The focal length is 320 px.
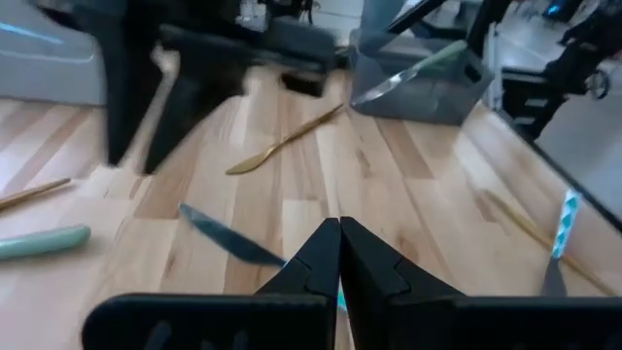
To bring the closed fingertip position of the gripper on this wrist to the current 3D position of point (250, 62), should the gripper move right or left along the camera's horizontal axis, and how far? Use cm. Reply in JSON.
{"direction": "left", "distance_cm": 4.4}

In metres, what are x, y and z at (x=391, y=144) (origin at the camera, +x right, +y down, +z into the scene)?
(0.101, -0.043, 0.406)

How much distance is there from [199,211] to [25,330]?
0.13 m

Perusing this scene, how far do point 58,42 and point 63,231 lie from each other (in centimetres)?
31.4

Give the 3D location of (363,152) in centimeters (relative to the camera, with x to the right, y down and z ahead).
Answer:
(6.2, -3.1, 38.4)

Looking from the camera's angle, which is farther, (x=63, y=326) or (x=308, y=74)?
(x=63, y=326)

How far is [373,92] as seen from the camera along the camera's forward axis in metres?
0.43

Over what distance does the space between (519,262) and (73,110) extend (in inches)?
19.69

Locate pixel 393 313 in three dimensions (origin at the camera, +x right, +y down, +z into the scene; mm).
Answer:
(14, 24, 57)

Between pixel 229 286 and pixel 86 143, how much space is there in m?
0.23

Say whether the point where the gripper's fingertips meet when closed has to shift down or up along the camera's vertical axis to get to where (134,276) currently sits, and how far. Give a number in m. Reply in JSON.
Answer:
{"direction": "down", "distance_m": 0.051}

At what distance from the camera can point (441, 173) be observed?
0.37 metres

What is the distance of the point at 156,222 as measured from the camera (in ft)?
0.86

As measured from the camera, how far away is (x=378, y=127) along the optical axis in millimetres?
435

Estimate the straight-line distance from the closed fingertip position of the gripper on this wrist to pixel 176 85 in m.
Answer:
0.12

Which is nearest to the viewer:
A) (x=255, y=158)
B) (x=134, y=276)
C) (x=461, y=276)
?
(x=134, y=276)

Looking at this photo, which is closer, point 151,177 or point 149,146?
point 149,146

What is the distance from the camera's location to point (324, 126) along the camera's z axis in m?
0.42

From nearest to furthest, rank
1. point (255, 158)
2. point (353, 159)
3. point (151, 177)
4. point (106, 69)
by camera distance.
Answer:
point (106, 69) → point (151, 177) → point (255, 158) → point (353, 159)

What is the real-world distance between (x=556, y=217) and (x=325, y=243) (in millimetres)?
369

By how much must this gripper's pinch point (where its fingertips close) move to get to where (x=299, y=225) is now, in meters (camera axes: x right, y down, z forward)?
(-0.022, 0.023, 0.173)

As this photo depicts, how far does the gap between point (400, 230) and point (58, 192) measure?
12.08 inches

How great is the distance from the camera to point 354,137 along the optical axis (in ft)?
1.33

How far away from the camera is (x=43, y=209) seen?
10.03 inches

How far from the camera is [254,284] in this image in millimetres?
232

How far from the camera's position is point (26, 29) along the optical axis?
38.6 centimetres

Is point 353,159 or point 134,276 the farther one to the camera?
point 353,159
